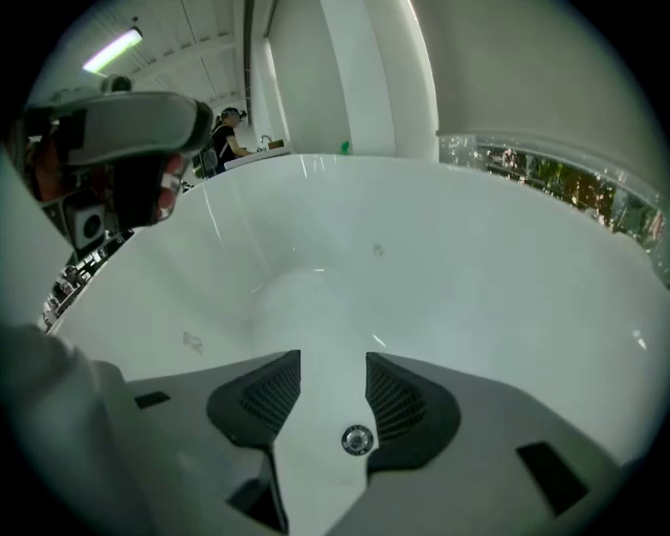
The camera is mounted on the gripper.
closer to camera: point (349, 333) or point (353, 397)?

Point (353, 397)

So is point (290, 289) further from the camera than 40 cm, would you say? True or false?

True

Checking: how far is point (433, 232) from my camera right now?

26.5 cm

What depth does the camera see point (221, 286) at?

52.0 cm

